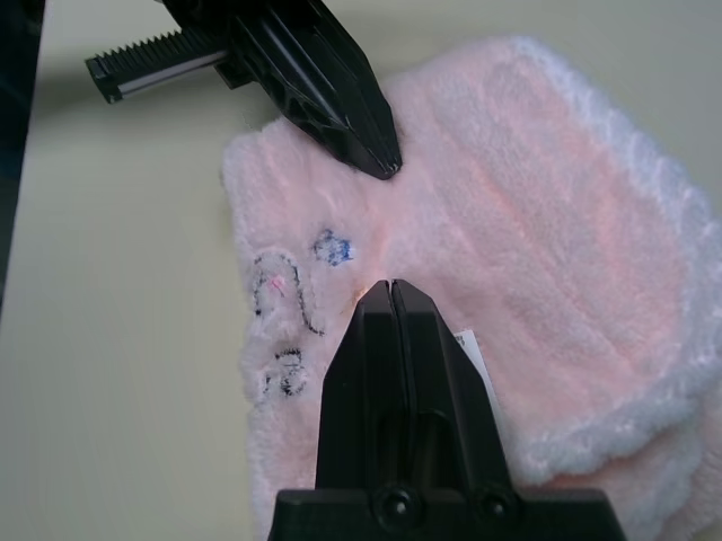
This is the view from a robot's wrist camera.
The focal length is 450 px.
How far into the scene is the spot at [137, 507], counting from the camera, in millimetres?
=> Approximately 165 millimetres
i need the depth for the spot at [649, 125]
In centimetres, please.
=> Approximately 19.0 centimetres
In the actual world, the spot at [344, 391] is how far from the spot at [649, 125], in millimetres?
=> Approximately 185 millimetres
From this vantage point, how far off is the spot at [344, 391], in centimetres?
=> Approximately 9.0 centimetres
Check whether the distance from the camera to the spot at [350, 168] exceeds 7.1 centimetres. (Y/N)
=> Y
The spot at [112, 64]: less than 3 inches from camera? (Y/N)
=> N
